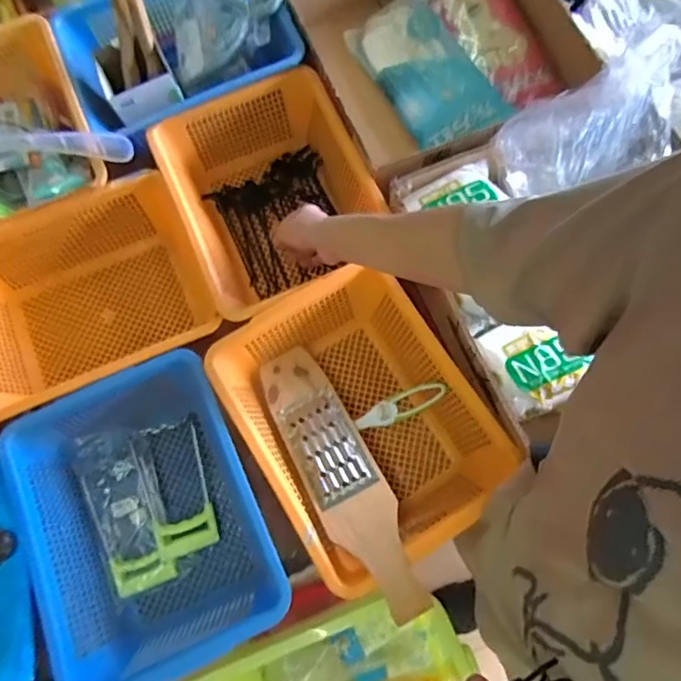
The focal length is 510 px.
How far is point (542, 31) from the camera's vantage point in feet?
3.048

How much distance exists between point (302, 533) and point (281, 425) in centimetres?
15.0

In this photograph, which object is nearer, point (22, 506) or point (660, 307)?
point (660, 307)

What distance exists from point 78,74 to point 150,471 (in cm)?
66.1

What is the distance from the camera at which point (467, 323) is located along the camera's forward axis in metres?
0.705

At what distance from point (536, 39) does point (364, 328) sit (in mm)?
631

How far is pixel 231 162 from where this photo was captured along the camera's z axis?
90.1 cm

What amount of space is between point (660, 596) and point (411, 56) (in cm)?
92.3

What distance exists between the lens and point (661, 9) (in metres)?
0.888

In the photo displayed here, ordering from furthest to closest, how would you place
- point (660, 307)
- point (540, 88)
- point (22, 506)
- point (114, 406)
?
point (540, 88)
point (114, 406)
point (22, 506)
point (660, 307)

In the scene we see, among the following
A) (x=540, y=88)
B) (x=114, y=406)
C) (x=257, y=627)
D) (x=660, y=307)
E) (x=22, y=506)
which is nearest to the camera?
(x=660, y=307)

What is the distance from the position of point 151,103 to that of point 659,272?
797mm

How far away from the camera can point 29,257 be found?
804mm

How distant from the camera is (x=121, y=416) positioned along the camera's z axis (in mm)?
760

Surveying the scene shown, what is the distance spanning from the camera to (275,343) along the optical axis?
734mm

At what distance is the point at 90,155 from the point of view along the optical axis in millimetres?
780

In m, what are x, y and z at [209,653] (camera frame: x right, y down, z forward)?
(-0.151, 0.362, 0.591)

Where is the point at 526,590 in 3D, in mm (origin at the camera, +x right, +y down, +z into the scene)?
(165, 222, 456)

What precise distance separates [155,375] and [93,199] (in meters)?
0.287

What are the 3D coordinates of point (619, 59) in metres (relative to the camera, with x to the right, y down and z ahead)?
(0.465, -0.468, 0.852)

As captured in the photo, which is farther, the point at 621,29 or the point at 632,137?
the point at 621,29

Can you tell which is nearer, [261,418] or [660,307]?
[660,307]

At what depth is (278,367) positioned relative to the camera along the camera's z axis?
0.762 m
